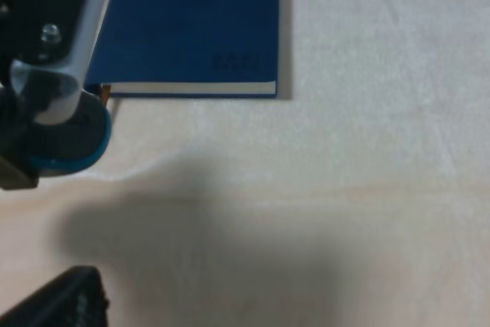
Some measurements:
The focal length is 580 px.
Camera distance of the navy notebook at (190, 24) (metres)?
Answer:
0.520 m
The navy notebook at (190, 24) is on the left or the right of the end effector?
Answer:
Left
